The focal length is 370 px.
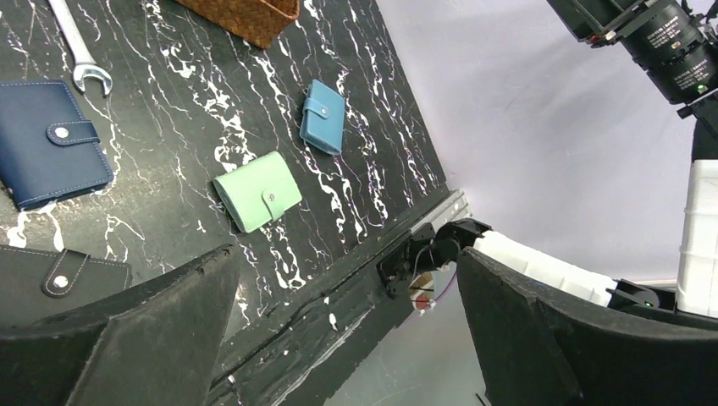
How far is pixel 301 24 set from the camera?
2.043 ft

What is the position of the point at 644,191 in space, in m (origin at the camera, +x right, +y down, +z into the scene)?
(0.545, -0.028, 0.674)

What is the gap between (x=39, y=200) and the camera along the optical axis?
31.2 centimetres

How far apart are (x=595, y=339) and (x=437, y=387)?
69.9 centimetres

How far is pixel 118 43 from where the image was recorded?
40.2 cm

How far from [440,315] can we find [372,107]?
43.7 centimetres

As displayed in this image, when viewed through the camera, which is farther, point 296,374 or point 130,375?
point 296,374

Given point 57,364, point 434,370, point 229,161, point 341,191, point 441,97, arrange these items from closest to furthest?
point 57,364 < point 229,161 < point 341,191 < point 434,370 < point 441,97

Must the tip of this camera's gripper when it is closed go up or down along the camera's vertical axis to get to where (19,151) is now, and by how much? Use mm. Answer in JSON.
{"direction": "up", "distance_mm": 64}

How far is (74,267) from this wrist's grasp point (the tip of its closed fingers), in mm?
294

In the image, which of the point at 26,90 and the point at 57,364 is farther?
the point at 26,90

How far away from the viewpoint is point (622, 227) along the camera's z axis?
71.5 cm

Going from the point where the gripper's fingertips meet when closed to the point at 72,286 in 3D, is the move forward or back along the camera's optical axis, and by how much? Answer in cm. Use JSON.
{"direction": "forward", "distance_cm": 16.1}

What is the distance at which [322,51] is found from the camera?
65.0 centimetres

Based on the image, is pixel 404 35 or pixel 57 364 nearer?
pixel 57 364

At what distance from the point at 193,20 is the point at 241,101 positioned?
0.117 metres

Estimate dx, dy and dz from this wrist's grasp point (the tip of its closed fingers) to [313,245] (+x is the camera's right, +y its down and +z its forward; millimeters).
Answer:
(-54, 40, 391)

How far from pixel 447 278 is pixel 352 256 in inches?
11.22

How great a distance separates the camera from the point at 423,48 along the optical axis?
32.49 inches

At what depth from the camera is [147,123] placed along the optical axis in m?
0.406

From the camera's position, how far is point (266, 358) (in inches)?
17.83

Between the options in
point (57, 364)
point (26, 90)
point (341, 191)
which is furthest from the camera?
point (341, 191)

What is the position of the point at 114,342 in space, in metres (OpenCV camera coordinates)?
(-0.047, 0.027, 0.071)

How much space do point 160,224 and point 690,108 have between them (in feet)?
1.944

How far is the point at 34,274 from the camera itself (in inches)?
11.69

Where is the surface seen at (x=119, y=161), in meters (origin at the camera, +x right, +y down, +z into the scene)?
(-0.242, -0.047, 0.378)
